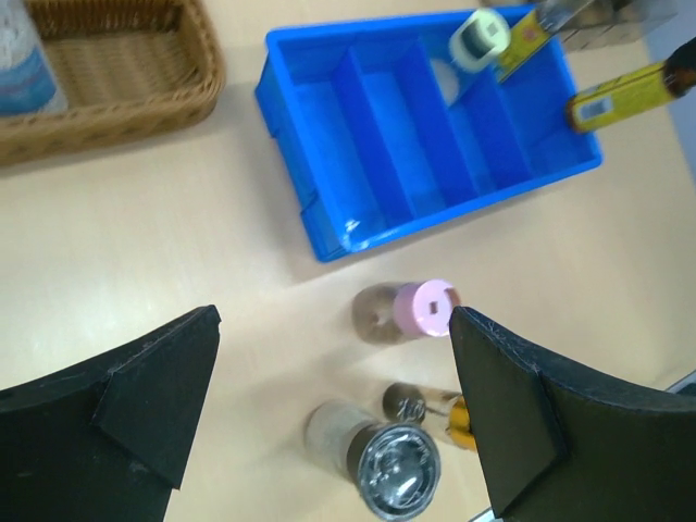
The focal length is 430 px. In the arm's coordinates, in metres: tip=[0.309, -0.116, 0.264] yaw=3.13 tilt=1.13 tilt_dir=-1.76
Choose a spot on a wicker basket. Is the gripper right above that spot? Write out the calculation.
Wicker basket: pixel (138, 65)
Going straight down, the gripper lands at: (243, 341)
Offset right in the picture ≈ -0.107 m
Offset up in the picture ≈ 0.241 m
Picture right, in the arm's axes = (cos(yaw), sin(yaw)) = (cos(3.13), sin(3.13)) = (-1.000, 0.012)
Picture up, in the arm's axes = (-sin(yaw), cos(yaw)) = (-0.012, -1.000)
Move = offset right × picture right + offset up × picture up = -0.107 × (-1.000, 0.012) + 0.241 × (-0.012, -1.000) = (0.104, -0.242) m
Target = tip + move = (0.309, -0.116) + (0.104, -0.242) = (0.413, -0.358) m
Distance to move = √(0.104² + (-0.242)²) = 0.263 m
Lined up (within 0.02 m)? 0.263 ≥ 0.02, so no
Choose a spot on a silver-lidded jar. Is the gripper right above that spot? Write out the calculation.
Silver-lidded jar: pixel (389, 461)
Going straight down, the gripper lands at: (243, 341)
Offset right in the picture ≈ 0.083 m
Offset up in the picture ≈ -0.083 m
Picture right, in the arm's axes = (cos(yaw), sin(yaw)) = (cos(3.13), sin(3.13)) = (-1.000, 0.012)
Picture up, in the arm's axes = (-sin(yaw), cos(yaw)) = (-0.012, -1.000)
Move = offset right × picture right + offset up × picture up = 0.083 × (-1.000, 0.012) + (-0.083) × (-0.012, -1.000) = (-0.082, 0.084) m
Target = tip + move = (0.309, -0.116) + (-0.082, 0.084) = (0.227, -0.032) m
Distance to move = √((-0.082)² + 0.084²) = 0.117 m
Lined up (within 0.02 m)? 0.117 ≥ 0.02, so no
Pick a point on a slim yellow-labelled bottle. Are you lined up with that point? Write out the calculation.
Slim yellow-labelled bottle: pixel (634, 92)
Going straight down, the gripper lands at: (243, 341)
Offset right in the picture ≈ 0.321 m
Offset up in the picture ≈ 0.221 m
Picture right, in the arm's axes = (cos(yaw), sin(yaw)) = (cos(3.13), sin(3.13)) = (-1.000, 0.012)
Picture up, in the arm's axes = (-sin(yaw), cos(yaw)) = (-0.012, -1.000)
Move = offset right × picture right + offset up × picture up = 0.321 × (-1.000, 0.012) + 0.221 × (-0.012, -1.000) = (-0.324, -0.217) m
Target = tip + move = (0.309, -0.116) + (-0.324, -0.217) = (-0.015, -0.333) m
Distance to move = √((-0.324)² + (-0.217)²) = 0.390 m
Lined up (within 0.02 m)? 0.390 ≥ 0.02, so no
